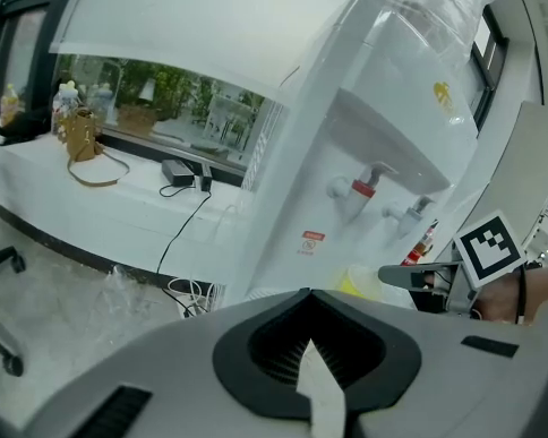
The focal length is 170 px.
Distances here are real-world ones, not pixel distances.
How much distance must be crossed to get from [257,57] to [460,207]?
1507 millimetres

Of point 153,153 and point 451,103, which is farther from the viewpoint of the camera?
point 153,153

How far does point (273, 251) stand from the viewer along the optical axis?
23.6 centimetres

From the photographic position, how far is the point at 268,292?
0.26 m

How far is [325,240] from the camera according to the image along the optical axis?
0.24 metres

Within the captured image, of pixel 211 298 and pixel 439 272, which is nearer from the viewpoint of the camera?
pixel 439 272

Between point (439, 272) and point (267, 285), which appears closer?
point (439, 272)

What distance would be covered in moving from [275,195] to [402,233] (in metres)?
0.19

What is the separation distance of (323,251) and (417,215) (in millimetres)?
147

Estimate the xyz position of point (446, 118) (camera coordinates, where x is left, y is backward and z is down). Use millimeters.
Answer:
(-198, -118, -120)

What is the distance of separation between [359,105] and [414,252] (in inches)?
27.26

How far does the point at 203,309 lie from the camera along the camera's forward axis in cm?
60.4

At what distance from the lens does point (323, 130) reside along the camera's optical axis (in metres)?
0.15

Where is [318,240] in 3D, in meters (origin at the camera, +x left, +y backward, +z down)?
(-0.064, -0.240, 0.032)

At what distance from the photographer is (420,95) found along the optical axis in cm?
10.6

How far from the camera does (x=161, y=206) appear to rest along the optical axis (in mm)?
466

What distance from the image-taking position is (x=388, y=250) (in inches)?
10.35
